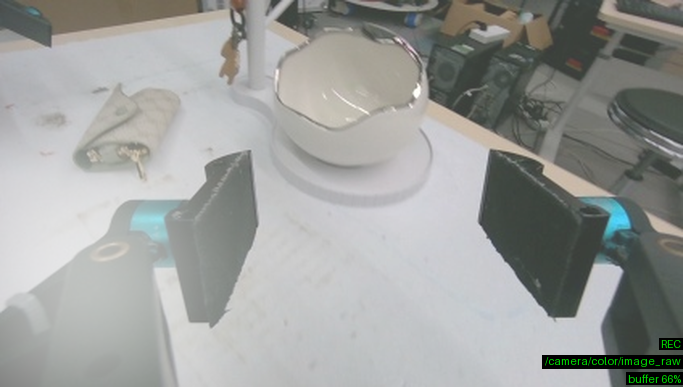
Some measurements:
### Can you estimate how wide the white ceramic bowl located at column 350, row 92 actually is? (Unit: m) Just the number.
0.127

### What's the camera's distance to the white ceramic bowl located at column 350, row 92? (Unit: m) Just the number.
0.353

